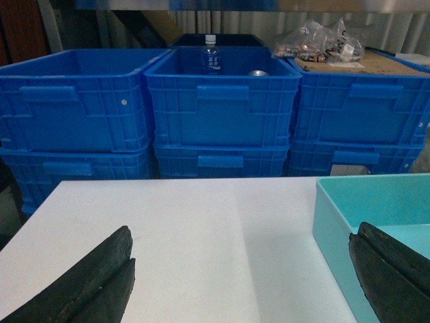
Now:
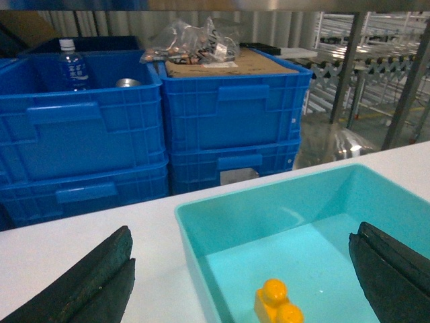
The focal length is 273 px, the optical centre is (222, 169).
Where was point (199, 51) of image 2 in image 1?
[327, 50]
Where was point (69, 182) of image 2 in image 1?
[209, 150]
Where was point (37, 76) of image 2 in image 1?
[180, 64]
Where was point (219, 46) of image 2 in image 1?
[347, 46]
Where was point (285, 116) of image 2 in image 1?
[413, 119]
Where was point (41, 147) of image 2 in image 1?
[196, 118]
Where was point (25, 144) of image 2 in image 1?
[186, 114]
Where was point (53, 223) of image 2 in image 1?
[194, 180]
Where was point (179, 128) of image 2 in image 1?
[305, 118]
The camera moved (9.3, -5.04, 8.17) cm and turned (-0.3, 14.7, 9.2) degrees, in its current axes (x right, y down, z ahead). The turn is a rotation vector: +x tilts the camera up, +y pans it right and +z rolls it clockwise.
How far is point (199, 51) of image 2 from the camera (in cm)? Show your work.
Same point in image 1: (327, 50)
Lens distortion: small
Corrected for the turn = (327, 50) rotated by (0.3, -14.7, -9.2) degrees = (234, 46)
Parallax in x = 234 - 199 = 35 px
Pixels from centre = 234 - 222 = 12 px
Depth = (focal length · move right - pixels from centre · move ahead) / parallax = (273 · 9.3 - 12 · 8.17) / 35 = (2538.9 - 98.04) / 35 = 2440.86 / 35 = 69.7 cm
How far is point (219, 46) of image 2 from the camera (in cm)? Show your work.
Same point in image 1: (347, 46)
Lens distortion: small
Corrected for the turn = (347, 46) rotated by (0.3, -14.7, -9.2) degrees = (251, 41)
Parallax in x = 251 - 219 = 32 px
Pixels from centre = 251 - 222 = 29 px
Depth = (focal length · move right - pixels from centre · move ahead) / parallax = (273 · 9.3 - 29 · 8.17) / 32 = (2538.9 - 236.93) / 32 = 2301.97 / 32 = 71.9 cm
